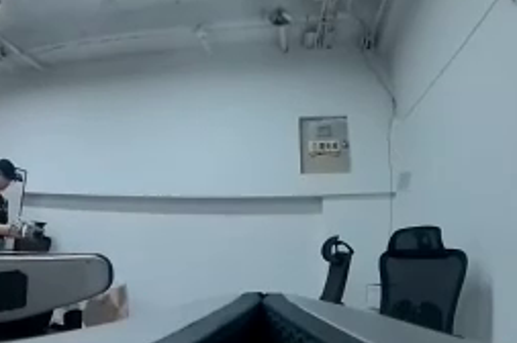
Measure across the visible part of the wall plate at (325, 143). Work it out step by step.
True size ≈ 52.9 cm
Opposite edges: (323, 118), (326, 173)
Apparent size = √((326 − 323)² + (173 − 118)²) = 55 px
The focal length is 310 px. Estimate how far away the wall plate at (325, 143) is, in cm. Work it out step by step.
Depth = focal length × true size ÷ apparent size = 310 × 52.9 ÷ 55 = 298.2 cm
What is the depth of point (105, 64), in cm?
328.8
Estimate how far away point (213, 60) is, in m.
3.177
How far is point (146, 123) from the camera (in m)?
3.033
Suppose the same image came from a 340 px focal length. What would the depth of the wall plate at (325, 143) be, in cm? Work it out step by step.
Depth = focal length × true size ÷ apparent size = 340 × 52.9 ÷ 55 = 327.0 cm
